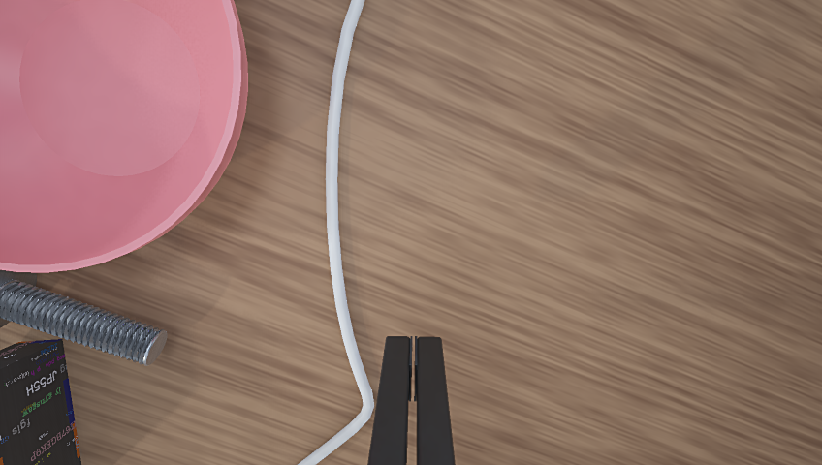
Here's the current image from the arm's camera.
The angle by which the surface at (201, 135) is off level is 38°.
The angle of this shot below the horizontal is 83°.
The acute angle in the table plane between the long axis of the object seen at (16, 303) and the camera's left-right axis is 22°.
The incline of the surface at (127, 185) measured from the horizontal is 38°.
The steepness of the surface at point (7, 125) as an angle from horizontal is 38°.
